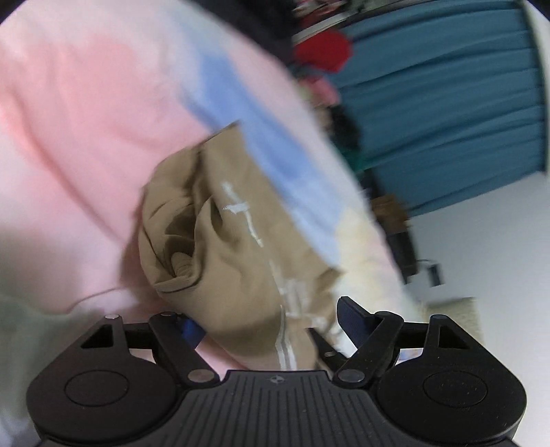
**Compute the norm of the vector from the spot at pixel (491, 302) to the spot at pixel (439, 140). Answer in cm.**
Approximately 122.5 cm.

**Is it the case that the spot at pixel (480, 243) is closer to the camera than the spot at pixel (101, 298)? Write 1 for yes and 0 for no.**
0

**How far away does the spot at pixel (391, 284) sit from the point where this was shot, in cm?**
Depth: 83.7 cm.

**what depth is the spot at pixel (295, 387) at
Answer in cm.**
About 5.5 cm.

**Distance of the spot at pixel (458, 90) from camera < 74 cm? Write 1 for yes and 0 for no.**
0

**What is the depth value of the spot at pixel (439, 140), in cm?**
Approximately 153.8 cm.

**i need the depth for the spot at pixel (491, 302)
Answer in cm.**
The spot at pixel (491, 302) sits about 119.9 cm away.

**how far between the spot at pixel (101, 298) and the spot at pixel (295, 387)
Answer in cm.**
That's roughly 12.4 cm.

